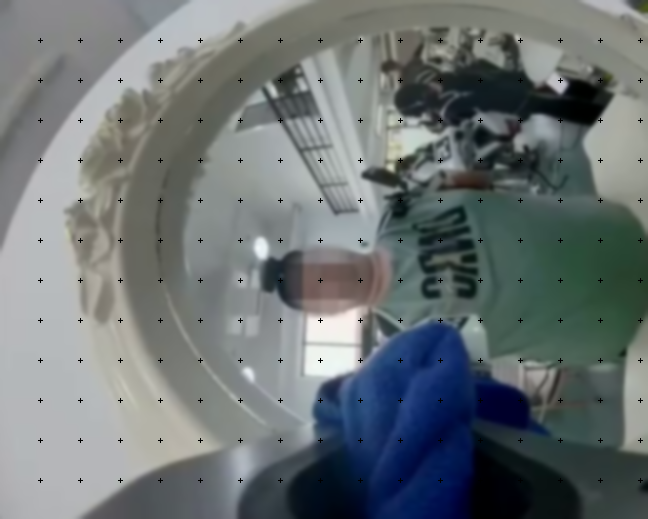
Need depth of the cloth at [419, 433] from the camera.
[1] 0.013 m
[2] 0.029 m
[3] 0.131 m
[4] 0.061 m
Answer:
4
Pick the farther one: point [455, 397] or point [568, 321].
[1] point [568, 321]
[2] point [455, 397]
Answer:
1
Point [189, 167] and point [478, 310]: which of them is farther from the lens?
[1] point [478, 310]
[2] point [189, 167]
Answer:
1
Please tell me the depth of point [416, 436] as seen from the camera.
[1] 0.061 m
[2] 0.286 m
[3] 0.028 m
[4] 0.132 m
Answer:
1
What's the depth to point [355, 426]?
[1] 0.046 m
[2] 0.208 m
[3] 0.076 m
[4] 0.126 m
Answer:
3
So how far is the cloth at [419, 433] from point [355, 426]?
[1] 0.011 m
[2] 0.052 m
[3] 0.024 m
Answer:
3
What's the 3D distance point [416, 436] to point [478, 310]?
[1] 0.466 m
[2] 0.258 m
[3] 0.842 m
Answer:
1
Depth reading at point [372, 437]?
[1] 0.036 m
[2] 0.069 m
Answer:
2
